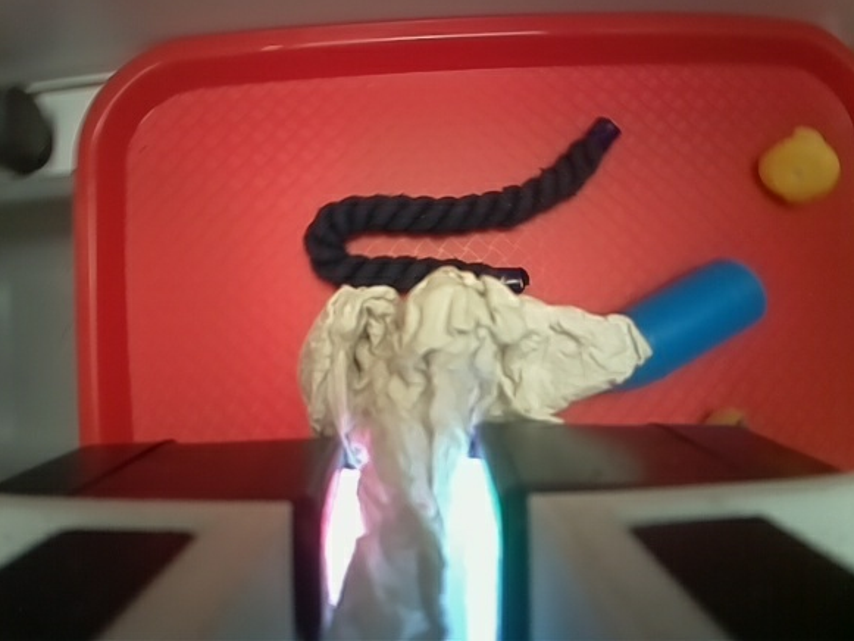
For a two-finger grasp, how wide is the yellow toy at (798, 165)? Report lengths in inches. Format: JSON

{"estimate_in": 1.4}

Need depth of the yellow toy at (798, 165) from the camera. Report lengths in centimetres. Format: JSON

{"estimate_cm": 22.2}

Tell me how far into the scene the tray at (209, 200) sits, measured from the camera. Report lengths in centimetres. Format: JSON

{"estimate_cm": 24.3}

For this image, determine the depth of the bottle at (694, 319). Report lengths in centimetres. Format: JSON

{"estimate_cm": 20.8}

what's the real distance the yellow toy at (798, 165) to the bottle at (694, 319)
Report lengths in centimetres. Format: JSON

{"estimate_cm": 10.1}

